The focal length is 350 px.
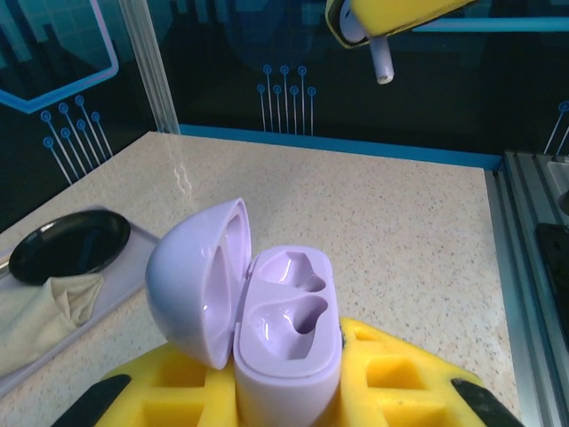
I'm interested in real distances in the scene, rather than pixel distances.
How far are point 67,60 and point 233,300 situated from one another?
0.701m

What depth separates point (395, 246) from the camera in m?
0.455

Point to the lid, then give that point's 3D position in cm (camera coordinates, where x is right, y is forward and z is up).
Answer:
(200,276), at (-1.4, 5.8, -1.1)

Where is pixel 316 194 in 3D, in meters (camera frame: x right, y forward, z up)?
(0.051, 0.561, 0.030)

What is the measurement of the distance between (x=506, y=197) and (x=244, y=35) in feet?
1.792

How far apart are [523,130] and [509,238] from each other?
0.800ft

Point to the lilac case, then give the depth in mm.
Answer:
(289, 342), 67 mm

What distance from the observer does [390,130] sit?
677mm

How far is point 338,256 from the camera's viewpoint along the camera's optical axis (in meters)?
0.447

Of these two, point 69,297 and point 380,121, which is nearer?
point 69,297

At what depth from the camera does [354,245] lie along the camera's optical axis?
1.514ft

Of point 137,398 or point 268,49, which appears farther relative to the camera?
point 268,49

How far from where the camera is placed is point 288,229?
19.59 inches

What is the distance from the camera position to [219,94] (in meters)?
0.762

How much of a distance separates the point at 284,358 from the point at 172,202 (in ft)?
1.780

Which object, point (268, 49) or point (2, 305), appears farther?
point (268, 49)

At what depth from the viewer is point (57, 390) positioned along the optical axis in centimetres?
33.1

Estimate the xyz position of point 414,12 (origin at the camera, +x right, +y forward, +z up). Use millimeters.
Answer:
(42, 109, 64)

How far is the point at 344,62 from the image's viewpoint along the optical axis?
0.632 m
